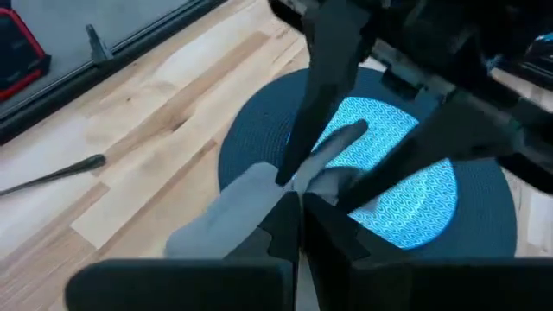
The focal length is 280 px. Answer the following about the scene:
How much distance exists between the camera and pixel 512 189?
1.225ft

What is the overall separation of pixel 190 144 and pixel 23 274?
20.3 cm

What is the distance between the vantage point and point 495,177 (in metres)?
0.38

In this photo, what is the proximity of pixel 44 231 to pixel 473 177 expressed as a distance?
509 millimetres

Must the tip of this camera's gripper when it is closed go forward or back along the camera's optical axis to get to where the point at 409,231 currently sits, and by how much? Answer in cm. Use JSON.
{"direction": "forward", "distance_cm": 19.6}

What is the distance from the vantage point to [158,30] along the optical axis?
443mm

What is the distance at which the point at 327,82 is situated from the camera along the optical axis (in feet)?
0.38

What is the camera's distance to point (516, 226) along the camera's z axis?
1.116 ft

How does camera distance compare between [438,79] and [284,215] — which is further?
[438,79]

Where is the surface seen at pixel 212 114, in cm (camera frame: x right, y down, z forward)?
(-9.1, -6.0, 38.4)

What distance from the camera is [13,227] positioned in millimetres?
282

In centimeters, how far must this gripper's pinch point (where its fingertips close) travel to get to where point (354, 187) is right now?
3.2

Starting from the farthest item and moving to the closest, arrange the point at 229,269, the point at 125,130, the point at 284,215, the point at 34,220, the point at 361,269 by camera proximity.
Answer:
the point at 125,130, the point at 34,220, the point at 284,215, the point at 361,269, the point at 229,269

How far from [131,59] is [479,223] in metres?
0.52

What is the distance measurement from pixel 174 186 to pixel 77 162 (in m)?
0.12

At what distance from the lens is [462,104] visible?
0.11 meters

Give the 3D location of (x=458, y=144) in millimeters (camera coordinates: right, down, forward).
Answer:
(72, -5, 111)

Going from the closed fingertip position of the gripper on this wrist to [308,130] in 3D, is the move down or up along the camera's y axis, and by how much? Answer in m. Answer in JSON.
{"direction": "up", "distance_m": 0.031}

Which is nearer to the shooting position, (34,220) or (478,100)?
(478,100)

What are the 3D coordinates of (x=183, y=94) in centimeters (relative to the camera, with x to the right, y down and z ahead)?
(-13.5, -9.1, 39.7)

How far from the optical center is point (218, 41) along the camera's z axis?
1.532 feet

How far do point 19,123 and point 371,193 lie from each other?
414 mm

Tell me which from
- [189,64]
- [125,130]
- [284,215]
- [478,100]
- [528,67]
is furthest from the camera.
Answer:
[528,67]

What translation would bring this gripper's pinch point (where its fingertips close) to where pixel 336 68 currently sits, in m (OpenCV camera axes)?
(0.014, -0.056, 0.007)

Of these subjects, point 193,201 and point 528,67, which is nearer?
point 193,201

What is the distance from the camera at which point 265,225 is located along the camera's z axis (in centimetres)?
7.6

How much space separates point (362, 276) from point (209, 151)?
0.32 metres
